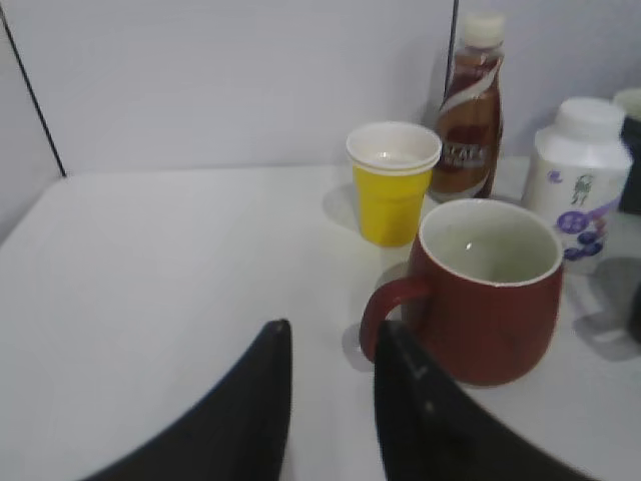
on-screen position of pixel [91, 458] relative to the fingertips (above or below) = below
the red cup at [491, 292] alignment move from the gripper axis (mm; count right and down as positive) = 84, 48
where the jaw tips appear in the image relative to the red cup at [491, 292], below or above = below
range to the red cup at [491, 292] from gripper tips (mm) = 158
